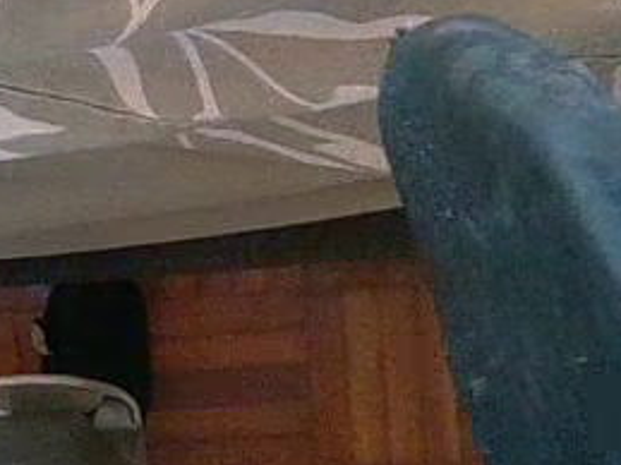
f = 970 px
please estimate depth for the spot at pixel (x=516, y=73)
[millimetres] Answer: 80 mm
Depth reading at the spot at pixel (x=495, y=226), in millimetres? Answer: 75 mm
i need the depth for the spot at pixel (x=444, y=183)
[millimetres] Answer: 84 mm
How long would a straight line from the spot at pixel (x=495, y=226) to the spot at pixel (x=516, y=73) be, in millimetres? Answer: 13 mm
